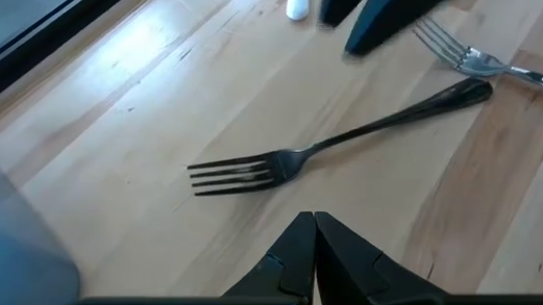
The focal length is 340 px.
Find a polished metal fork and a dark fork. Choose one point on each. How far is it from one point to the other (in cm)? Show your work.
Polished metal fork: at (477, 64), depth ≈ 23.8 cm
Dark fork: at (260, 172), depth ≈ 21.8 cm
Gap in the image plane ≈ 17.1 cm
Depth gap = 23.8 - 21.8 = 2.0 cm
Straight-line distance = sqrt(gap in the image plane^2 + depth gap^2) = sqrt(17.1^2 + 2.0^2) = 17.2 cm
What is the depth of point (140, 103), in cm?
25.6
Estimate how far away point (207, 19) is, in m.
0.293
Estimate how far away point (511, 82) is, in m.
0.229
